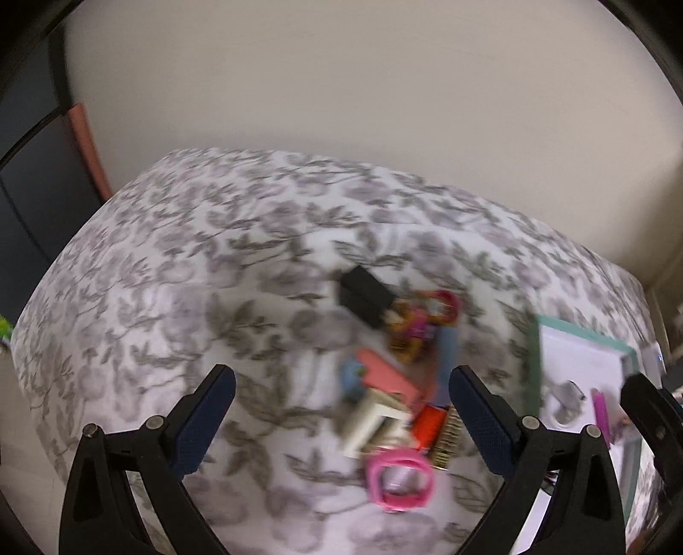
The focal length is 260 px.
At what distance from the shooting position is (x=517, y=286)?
0.278 metres

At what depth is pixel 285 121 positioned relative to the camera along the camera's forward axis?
435 mm

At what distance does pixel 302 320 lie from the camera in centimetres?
25.4

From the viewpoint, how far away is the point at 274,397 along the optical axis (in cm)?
21.0

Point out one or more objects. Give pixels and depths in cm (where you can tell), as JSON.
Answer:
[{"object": "black block", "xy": [365, 295], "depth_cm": 22.7}, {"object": "pink ring", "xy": [399, 476]}]

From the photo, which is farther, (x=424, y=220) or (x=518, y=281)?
(x=424, y=220)

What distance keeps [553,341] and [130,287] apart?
54.4cm

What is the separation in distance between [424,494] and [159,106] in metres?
0.957

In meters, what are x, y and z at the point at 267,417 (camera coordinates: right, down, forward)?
(-0.062, 0.105, 0.199)

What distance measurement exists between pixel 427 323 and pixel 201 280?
254 millimetres

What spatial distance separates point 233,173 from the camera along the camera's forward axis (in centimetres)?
42.9

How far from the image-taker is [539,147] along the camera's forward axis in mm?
287

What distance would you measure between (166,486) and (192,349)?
22.0cm

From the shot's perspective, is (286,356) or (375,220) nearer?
(286,356)

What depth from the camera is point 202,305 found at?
0.258 metres

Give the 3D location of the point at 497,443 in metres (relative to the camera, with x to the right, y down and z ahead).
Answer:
(0.051, 0.049, 0.064)

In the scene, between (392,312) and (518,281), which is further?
(518,281)

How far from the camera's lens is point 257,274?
0.287 meters
